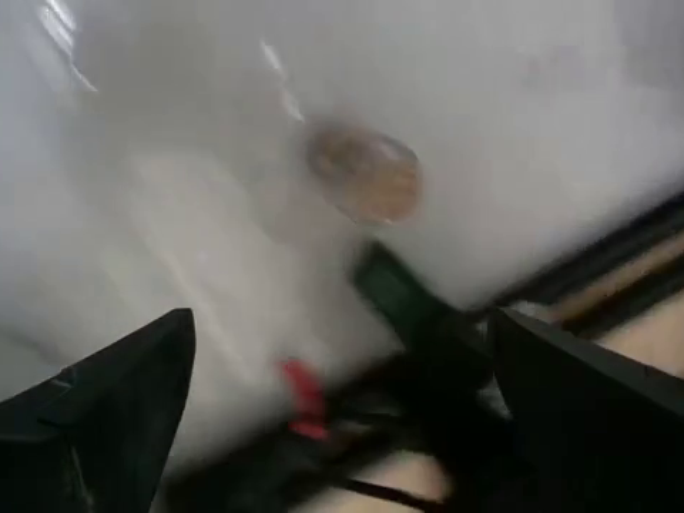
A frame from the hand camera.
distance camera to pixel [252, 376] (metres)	0.279
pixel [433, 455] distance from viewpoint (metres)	0.259
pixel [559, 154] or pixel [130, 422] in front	pixel [130, 422]
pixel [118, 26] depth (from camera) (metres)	0.187
